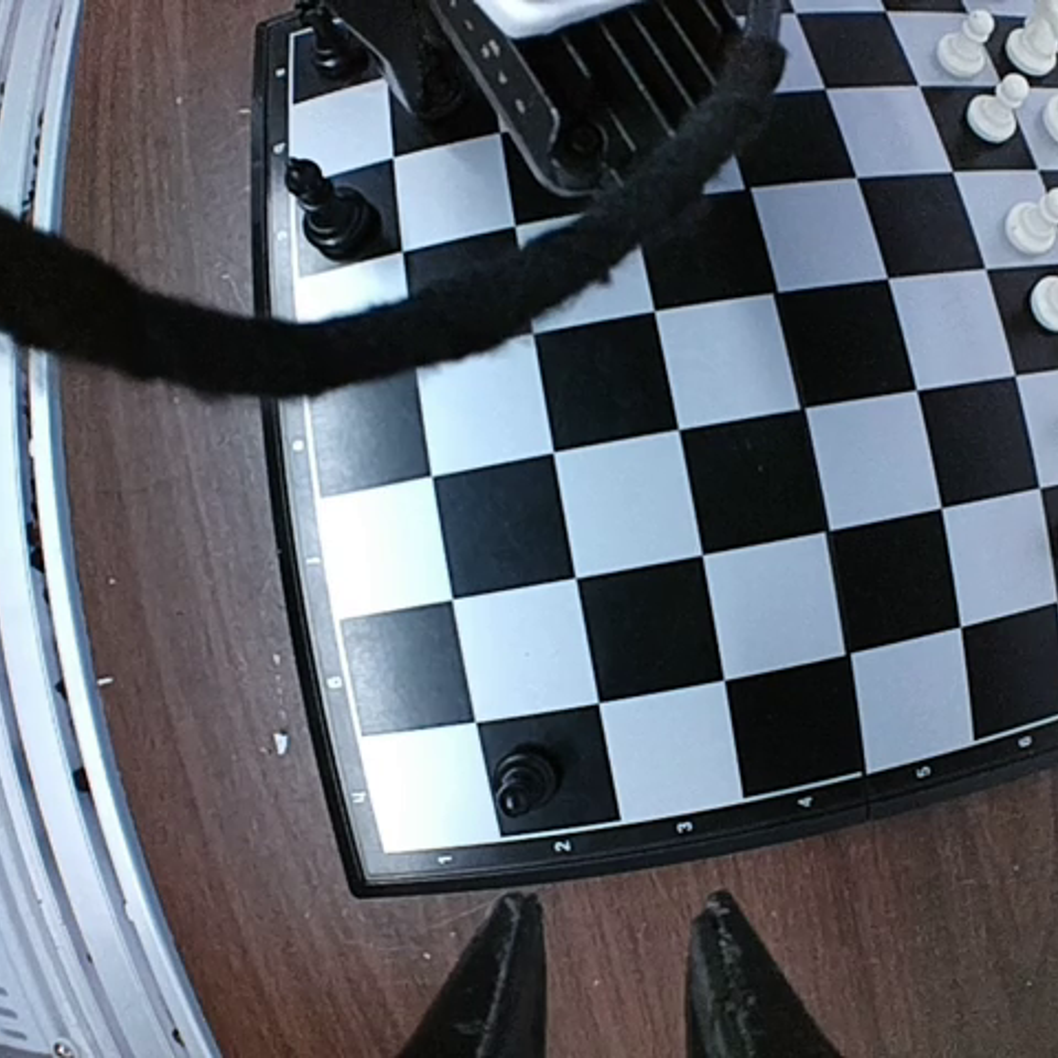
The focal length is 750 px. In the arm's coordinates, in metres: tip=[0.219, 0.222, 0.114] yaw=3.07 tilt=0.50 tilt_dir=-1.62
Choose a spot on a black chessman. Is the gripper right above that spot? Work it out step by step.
Black chessman: pixel (342, 221)
Spot straight below the gripper: (617, 774)
Offset right in the image ~ -0.071 m
Offset up in the image ~ 0.144 m
Image right, in the arm's axes = (cos(yaw), sin(yaw)) = (cos(3.07), sin(3.07)) = (-0.997, 0.072)
Image up, in the arm's axes = (-sin(yaw), cos(yaw)) = (-0.072, -0.997)
Move = offset right * image right + offset up * image up = -0.071 * (-0.997, 0.072) + 0.144 * (-0.072, -0.997) = (0.060, -0.149) m
Target = tip + move = (0.219, 0.222) + (0.060, -0.149) = (0.279, 0.073) m
Length of the move = sqrt(0.060**2 + (-0.149)**2) = 0.161 m
Lined up (within 0.02 m)? 0.161 >= 0.02, so no
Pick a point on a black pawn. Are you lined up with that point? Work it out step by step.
Black pawn: pixel (525, 776)
Spot straight below the gripper: (617, 774)
Offset right in the image ~ -0.022 m
Offset up in the image ~ 0.001 m
Image right, in the arm's axes = (cos(yaw), sin(yaw)) = (cos(3.07), sin(3.07)) = (-0.997, 0.072)
Image up, in the arm's axes = (-sin(yaw), cos(yaw)) = (-0.072, -0.997)
Move = offset right * image right + offset up * image up = -0.022 * (-0.997, 0.072) + 0.001 * (-0.072, -0.997) = (0.022, -0.003) m
Target = tip + move = (0.219, 0.222) + (0.022, -0.003) = (0.241, 0.219) m
Length of the move = sqrt(0.022**2 + (-0.003)**2) = 0.022 m
Lined up (within 0.02 m)? 0.022 >= 0.02, so no
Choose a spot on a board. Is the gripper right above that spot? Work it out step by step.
Board: pixel (715, 541)
Spot straight below the gripper: (617, 774)
Offset right in the image ~ 0.025 m
Offset up in the image ~ 0.058 m
Image right, in the arm's axes = (cos(yaw), sin(yaw)) = (cos(3.07), sin(3.07)) = (-0.997, 0.072)
Image up, in the arm's axes = (-sin(yaw), cos(yaw)) = (-0.072, -0.997)
Move = offset right * image right + offset up * image up = 0.025 * (-0.997, 0.072) + 0.058 * (-0.072, -0.997) = (-0.029, -0.056) m
Target = tip + move = (0.219, 0.222) + (-0.029, -0.056) = (0.190, 0.166) m
Length of the move = sqrt((-0.029)**2 + (-0.056)**2) = 0.063 m
Lined up (within 0.02 m)? 0.063 >= 0.02, so no
